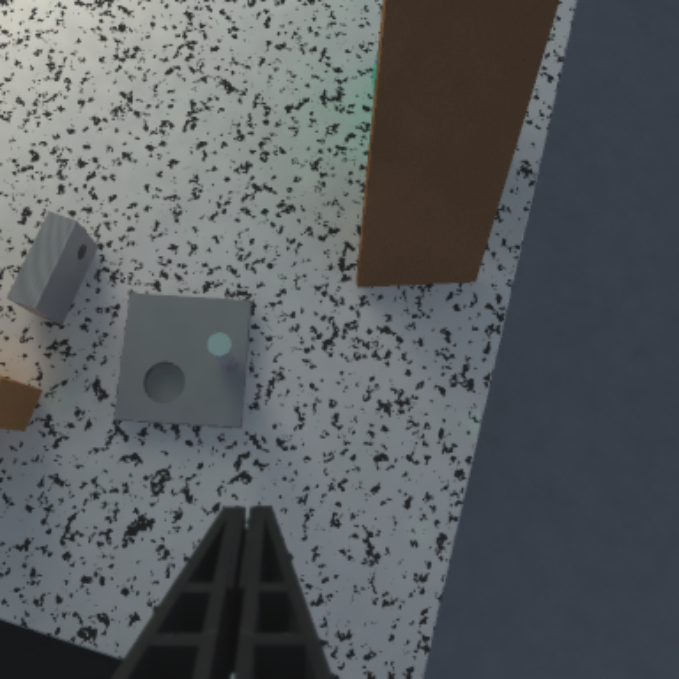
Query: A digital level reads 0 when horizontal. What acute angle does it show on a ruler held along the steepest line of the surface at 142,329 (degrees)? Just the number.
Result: 0
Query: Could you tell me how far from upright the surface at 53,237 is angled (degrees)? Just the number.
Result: 90
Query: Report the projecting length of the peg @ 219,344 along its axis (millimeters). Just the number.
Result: 64
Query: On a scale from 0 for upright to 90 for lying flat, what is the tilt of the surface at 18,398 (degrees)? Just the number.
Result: 0
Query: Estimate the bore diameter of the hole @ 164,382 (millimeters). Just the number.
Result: 32
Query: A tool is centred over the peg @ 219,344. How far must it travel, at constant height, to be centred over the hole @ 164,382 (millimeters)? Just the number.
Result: 52
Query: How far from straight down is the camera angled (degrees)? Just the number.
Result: 13
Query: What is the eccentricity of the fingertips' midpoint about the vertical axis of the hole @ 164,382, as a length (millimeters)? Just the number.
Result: 112
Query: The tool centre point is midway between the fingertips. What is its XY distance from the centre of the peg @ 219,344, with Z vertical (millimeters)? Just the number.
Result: 98
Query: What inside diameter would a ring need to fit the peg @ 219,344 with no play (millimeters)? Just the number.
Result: 16
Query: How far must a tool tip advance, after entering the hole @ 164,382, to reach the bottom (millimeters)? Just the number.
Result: 10
